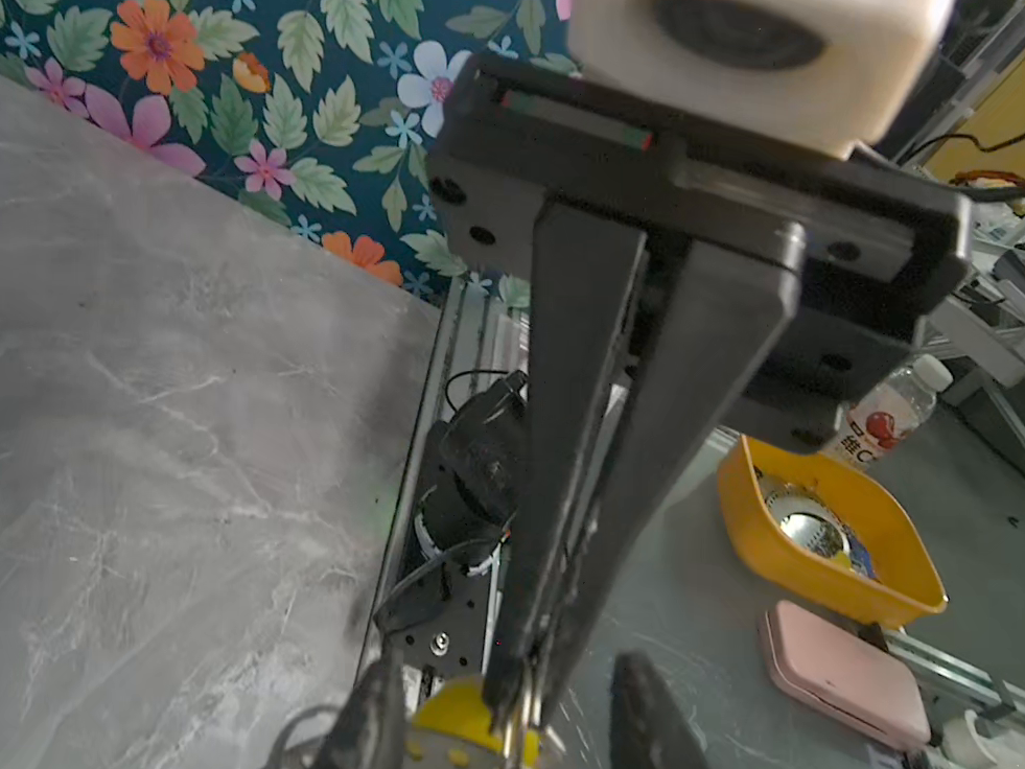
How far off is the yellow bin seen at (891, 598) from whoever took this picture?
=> About 676 mm.
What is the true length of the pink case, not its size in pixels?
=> About 166 mm.
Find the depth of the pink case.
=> About 613 mm.
